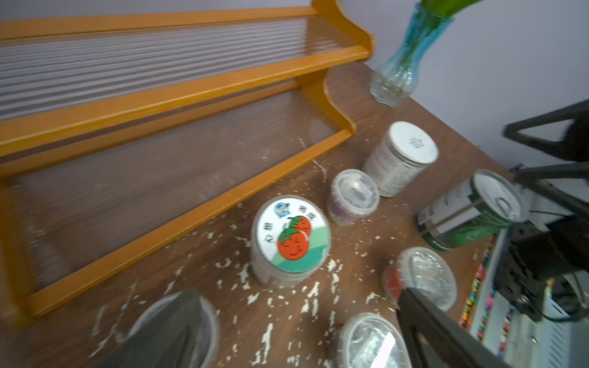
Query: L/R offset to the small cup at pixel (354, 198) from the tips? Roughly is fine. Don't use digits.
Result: right: eight centimetres
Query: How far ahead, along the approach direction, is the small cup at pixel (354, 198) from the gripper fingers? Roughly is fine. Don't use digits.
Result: nineteen centimetres
